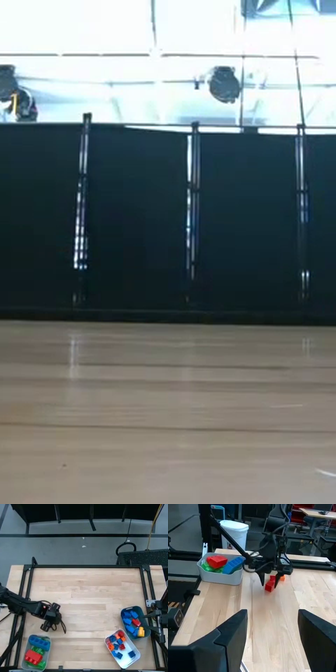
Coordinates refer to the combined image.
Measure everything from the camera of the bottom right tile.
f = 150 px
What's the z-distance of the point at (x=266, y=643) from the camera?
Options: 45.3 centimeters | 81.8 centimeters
45.3 centimeters
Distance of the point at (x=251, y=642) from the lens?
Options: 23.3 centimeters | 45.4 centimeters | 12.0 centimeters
45.4 centimeters
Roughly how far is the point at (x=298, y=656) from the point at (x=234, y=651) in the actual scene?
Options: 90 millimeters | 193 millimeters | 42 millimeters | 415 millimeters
415 millimeters
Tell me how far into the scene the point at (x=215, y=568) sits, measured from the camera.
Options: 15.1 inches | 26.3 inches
26.3 inches
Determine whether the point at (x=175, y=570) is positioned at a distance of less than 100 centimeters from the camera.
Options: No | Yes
No
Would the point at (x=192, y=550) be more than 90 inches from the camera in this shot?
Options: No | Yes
Yes
